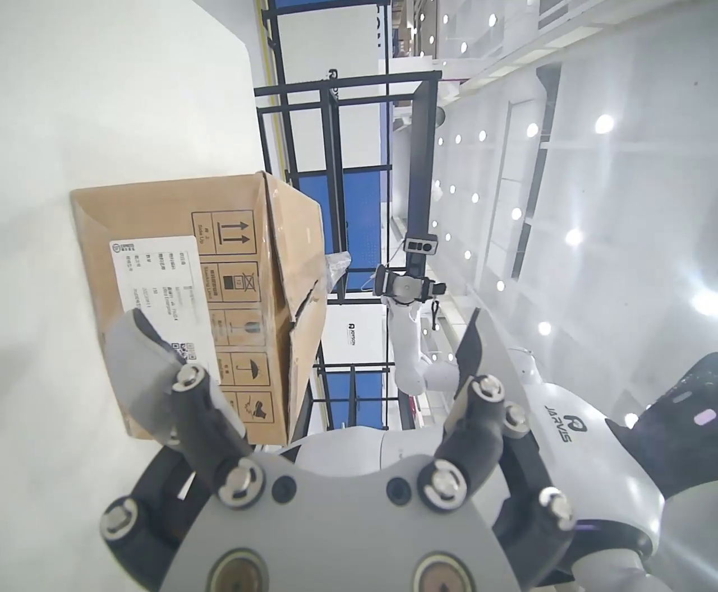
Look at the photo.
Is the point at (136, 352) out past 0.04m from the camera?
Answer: yes
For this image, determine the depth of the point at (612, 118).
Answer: 3.54m
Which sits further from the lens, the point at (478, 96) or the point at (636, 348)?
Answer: the point at (478, 96)
